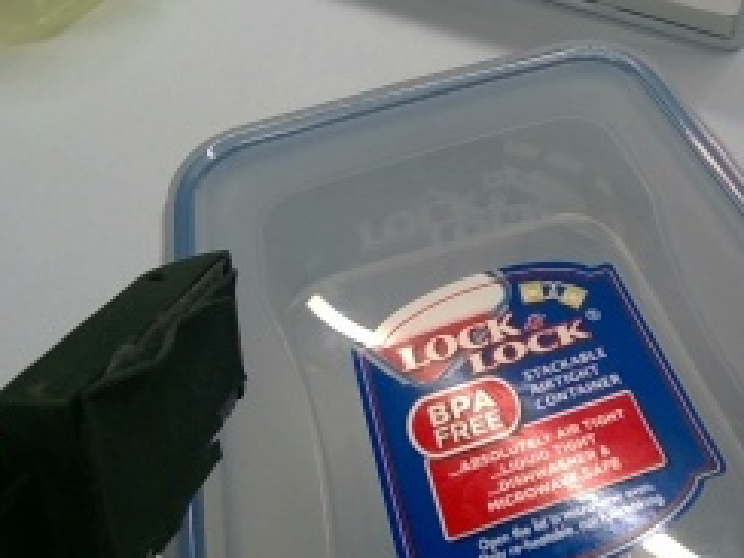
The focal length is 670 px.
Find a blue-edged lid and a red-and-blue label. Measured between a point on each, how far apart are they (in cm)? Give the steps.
Blue-edged lid: at (492, 291), depth ≈ 12.1 cm
Red-and-blue label: at (529, 413), depth ≈ 10.6 cm
Offset in the image plane ≈ 1.9 cm
Depth offset = 12.1 − 10.6 = 1.5 cm
Straight-line distance = √(offset in the image plane² + depth offset²) = √(1.9² + 1.5²) = 2.4 cm
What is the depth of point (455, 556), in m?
0.094
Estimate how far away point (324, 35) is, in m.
0.309
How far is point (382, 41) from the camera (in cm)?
30.2
